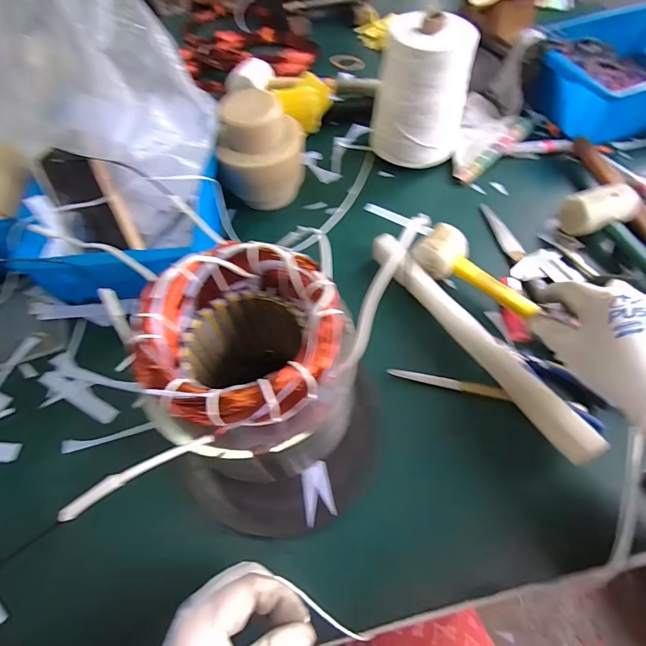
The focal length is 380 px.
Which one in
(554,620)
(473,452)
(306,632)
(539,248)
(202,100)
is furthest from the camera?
(554,620)

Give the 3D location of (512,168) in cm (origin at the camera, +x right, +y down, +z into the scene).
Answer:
(28.4, -23.1, 57.5)

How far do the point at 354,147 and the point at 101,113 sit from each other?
354 mm

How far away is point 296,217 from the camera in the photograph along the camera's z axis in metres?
0.568

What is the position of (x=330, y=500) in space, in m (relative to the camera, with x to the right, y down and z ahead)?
(0.006, 0.155, 0.335)

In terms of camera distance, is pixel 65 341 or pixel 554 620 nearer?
pixel 65 341

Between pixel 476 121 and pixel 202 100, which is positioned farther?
pixel 476 121

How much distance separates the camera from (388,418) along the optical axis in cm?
38.5

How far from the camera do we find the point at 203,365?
1.002ft

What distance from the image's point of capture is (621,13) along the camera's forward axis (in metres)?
0.685

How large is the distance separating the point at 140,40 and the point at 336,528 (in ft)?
1.690

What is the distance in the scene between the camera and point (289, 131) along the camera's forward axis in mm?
479

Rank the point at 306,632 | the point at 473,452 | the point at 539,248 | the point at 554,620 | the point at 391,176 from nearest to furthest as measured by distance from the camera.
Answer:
the point at 306,632
the point at 473,452
the point at 539,248
the point at 391,176
the point at 554,620

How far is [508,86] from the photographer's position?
610 mm

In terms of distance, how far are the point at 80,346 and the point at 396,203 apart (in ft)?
1.438

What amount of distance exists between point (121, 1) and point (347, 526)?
548 millimetres

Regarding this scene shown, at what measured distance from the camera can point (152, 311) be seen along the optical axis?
247 mm

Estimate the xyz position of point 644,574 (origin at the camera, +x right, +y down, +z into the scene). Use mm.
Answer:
(734, 575, 879)

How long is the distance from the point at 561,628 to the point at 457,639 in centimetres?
75.6

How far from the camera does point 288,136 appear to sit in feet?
1.574

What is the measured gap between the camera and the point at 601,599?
0.910 metres

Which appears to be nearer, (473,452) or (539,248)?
(473,452)

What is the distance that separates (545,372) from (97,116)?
0.515 m
